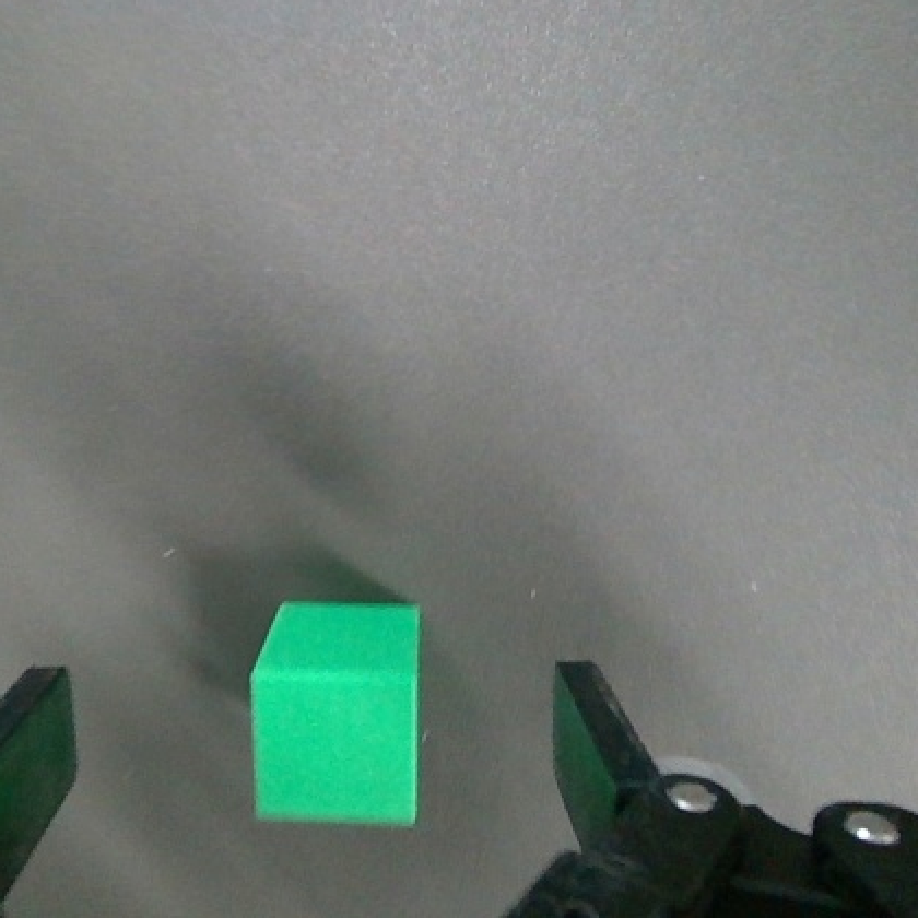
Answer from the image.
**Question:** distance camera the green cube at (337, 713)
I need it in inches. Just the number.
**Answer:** 6.9

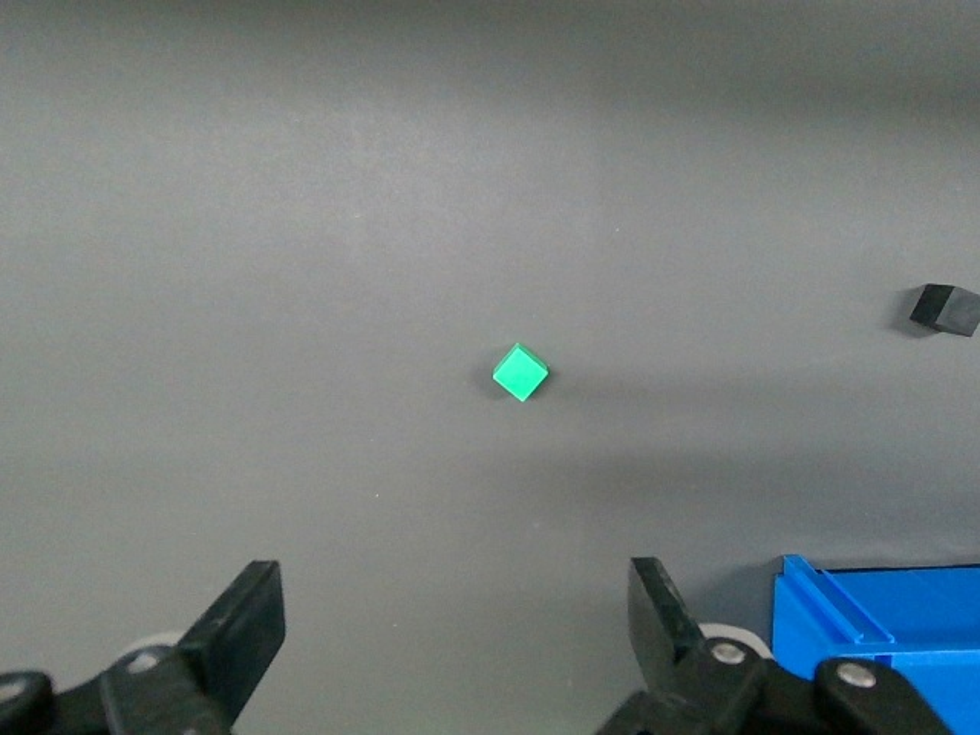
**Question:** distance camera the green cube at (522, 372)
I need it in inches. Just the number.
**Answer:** 20.8

